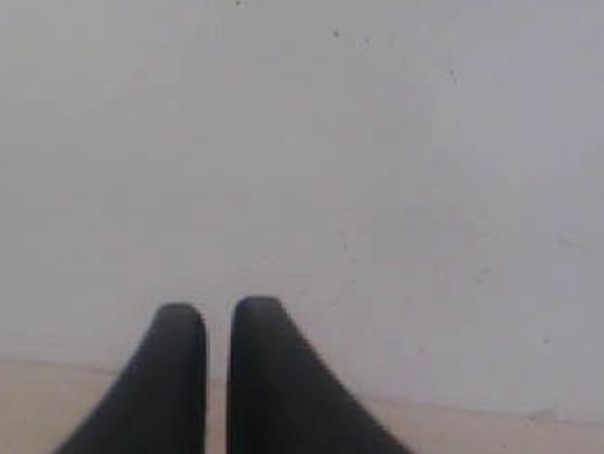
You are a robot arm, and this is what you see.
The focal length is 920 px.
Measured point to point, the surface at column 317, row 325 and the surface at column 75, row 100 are 26.2 cm apart.
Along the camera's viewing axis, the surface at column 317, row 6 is 66.5 cm out.
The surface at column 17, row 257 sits 69.0 cm from the camera.
